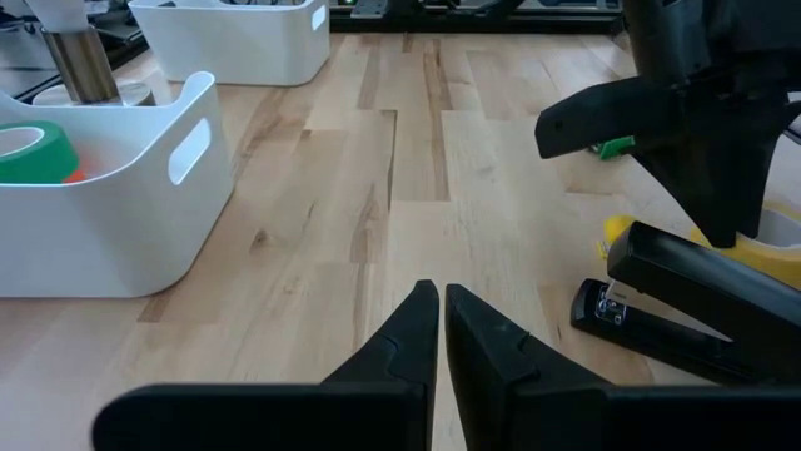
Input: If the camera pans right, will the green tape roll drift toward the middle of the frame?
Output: no
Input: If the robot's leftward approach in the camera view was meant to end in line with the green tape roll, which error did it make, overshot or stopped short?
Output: stopped short
